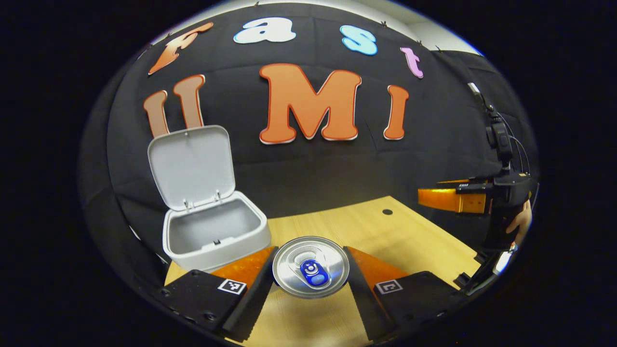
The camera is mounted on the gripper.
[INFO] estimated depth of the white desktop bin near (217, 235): 16.3 inches
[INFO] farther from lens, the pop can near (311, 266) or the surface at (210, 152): the surface at (210, 152)
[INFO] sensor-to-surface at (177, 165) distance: 11.0 inches
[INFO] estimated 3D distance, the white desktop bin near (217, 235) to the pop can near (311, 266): 18.4 inches
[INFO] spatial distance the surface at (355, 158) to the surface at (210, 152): 22.4 inches
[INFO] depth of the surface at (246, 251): 9.8 inches
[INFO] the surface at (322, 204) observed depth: 29.9 inches
